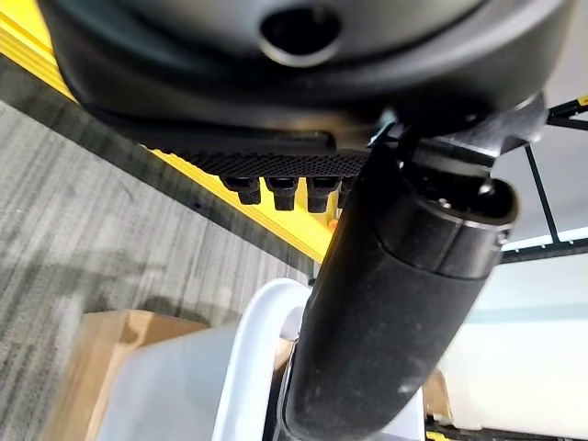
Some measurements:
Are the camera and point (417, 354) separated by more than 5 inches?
No.
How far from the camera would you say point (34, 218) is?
18.2 inches.
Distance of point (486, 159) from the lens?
2.3 inches.
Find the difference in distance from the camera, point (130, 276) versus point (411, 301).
19.3 inches.
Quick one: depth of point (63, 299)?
18.5 inches.
